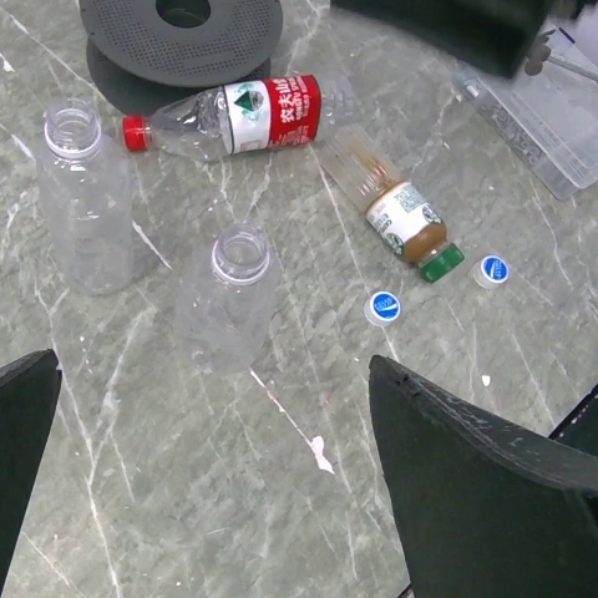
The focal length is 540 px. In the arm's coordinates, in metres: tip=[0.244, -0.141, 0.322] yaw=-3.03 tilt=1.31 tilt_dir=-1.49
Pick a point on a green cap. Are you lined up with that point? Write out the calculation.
Green cap: pixel (441, 262)
Spot straight below the gripper: (175, 479)
Offset right in the image: about 0.232 m
Offset up in the image: about 0.193 m
Image right, in the arm's axes = (cos(yaw), sin(yaw)) = (cos(-3.03), sin(-3.03)) = (-0.994, -0.111)
Image up, in the arm's axes = (-sin(yaw), cos(yaw)) = (0.111, -0.994)
Move = offset right * image right + offset up * image up = 0.232 * (-0.994, -0.111) + 0.193 * (0.111, -0.994) = (-0.209, -0.218) m
New position = tip + move = (0.244, -0.141) + (-0.209, -0.218) = (0.035, -0.359) m
Length of the move = sqrt((-0.209)^2 + (-0.218)^2) = 0.302 m
Lined up (within 0.02 m)? 0.302 >= 0.02, so no
